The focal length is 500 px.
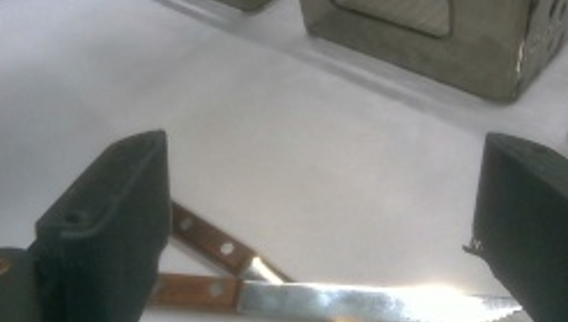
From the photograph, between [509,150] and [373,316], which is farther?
[373,316]

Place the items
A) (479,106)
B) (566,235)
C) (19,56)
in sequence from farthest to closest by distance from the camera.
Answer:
(19,56), (479,106), (566,235)

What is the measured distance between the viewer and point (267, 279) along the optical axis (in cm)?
21.3

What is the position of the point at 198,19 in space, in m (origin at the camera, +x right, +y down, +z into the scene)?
(-0.068, -0.112, 0.390)

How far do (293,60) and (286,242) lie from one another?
14.1 cm

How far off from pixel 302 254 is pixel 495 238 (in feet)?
0.44

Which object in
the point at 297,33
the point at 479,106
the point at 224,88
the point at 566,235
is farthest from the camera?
the point at 297,33

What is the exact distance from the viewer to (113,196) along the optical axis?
0.243 ft

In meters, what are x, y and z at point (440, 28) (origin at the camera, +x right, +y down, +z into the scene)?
(0.087, -0.074, 0.276)

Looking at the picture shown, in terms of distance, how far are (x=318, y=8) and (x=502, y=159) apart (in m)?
0.25

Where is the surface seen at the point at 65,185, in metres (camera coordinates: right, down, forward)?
(-0.125, 0.014, 0.286)

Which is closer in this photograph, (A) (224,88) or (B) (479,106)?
(B) (479,106)

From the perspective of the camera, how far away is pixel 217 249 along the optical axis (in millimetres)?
222

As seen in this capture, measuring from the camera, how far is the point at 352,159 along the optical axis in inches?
10.13

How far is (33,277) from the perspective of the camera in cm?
6.4

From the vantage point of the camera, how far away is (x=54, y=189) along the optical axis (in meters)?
0.28

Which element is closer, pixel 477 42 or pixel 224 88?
pixel 477 42

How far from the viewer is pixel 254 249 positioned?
0.23 meters

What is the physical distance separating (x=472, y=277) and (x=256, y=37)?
226mm

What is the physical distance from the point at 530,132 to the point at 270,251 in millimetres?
140

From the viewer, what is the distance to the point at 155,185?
90 mm

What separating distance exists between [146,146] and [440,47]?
0.694 feet

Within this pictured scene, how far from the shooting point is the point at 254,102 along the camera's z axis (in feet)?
1.00
